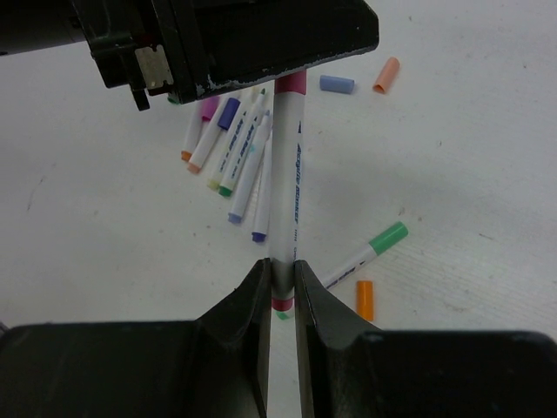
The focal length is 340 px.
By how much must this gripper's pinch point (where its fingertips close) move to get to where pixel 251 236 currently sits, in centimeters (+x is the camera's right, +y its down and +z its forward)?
(-2.8, 0.2, 15.5)

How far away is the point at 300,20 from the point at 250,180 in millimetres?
202

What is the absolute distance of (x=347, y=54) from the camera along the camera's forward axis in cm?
13.0

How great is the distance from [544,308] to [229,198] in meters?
0.260

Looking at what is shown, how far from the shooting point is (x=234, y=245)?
0.307 meters

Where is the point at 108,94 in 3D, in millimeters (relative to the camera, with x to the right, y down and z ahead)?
(-206, -140, 395)

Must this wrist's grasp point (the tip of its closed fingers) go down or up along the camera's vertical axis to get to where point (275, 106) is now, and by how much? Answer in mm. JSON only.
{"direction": "up", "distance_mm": 60}

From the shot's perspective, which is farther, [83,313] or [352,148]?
[83,313]

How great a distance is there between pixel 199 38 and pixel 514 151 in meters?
0.267

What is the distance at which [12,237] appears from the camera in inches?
15.00

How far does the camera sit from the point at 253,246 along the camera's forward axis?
30.2 cm

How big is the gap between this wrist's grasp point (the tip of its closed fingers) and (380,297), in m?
0.145

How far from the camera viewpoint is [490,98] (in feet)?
0.916

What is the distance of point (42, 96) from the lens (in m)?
0.425

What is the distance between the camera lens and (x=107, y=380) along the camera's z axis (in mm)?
31

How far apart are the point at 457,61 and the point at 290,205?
0.250 metres

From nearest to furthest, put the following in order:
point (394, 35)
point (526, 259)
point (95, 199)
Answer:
point (526, 259)
point (394, 35)
point (95, 199)

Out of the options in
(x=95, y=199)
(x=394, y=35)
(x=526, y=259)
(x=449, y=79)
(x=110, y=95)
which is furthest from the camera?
(x=110, y=95)

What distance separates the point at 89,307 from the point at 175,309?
0.096 meters

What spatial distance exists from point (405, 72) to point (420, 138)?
0.215 ft

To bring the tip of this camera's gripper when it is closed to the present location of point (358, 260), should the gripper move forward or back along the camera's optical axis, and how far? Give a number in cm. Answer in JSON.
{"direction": "forward", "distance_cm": 11.8}

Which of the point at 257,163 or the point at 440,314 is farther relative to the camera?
the point at 257,163

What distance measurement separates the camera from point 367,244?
0.889 ft

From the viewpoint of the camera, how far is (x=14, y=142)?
0.418 m

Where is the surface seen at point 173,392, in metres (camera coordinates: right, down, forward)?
(-0.010, 0.017, 0.032)

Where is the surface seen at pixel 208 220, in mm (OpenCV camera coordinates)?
(-72, 6, 320)

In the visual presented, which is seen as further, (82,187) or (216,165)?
(82,187)
